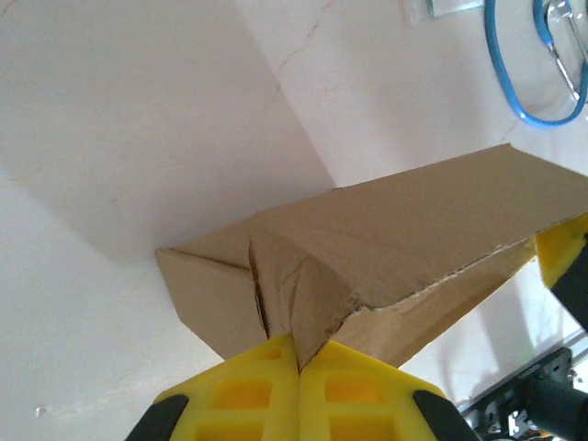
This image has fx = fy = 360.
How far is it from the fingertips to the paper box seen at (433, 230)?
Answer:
It's 1.8 in.
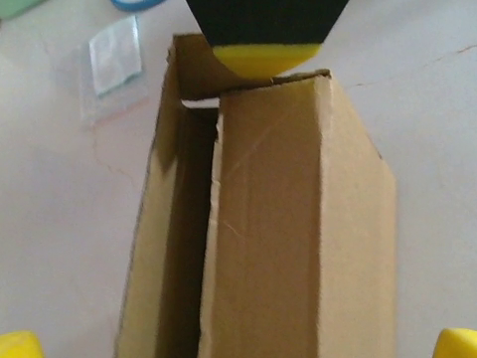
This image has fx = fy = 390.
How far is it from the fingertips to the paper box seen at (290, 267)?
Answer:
It's 1.9 in.
